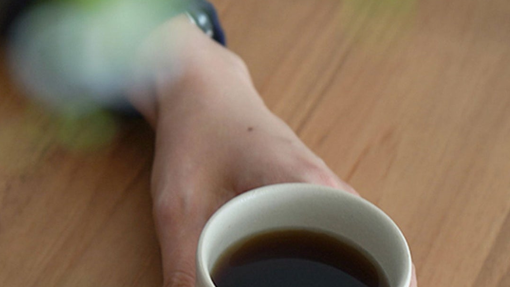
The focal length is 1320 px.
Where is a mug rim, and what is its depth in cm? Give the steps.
Location: (298, 188)
Opposite edges: (198, 241), (410, 274)
Span in the image = √((410 − 198)² + (274 − 241)²) = 215 px
True span ≈ 8.1 cm
Depth = focal length × true span ÷ span in the image = 1320 × 8.1 ÷ 215 = 49.7 cm
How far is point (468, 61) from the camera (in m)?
0.729
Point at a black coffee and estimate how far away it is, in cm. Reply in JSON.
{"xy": [301, 281], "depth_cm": 53.9}
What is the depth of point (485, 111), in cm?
70.3
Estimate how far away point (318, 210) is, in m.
0.535
